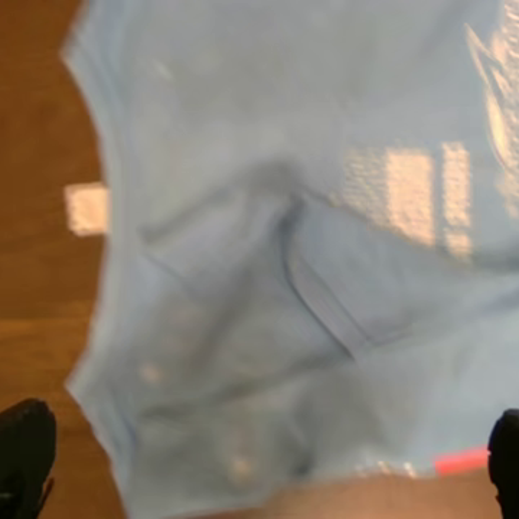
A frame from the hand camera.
Does the small white tag fit in 1 cm of space side to side? Format: JSON

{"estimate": false}

Camera-to-T-shirt located at x=420, y=178 range? Answer in centimetres. Format: JSON

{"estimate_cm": 26.4}

